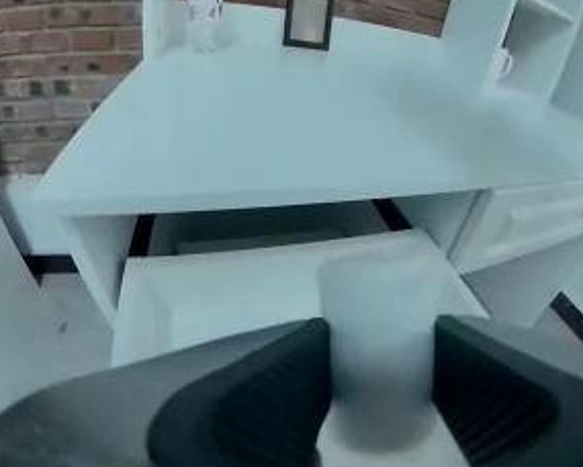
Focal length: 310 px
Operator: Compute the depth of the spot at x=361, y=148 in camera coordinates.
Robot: About 11.3 inches
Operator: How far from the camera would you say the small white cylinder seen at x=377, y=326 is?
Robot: About 4.0 inches
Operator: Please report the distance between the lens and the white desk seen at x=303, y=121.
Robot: About 12.6 inches
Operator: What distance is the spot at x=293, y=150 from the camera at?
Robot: About 10.6 inches
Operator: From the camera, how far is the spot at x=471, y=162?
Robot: About 11.4 inches
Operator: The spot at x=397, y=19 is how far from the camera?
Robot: About 26.6 inches
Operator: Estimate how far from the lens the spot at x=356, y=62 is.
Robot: About 22.4 inches
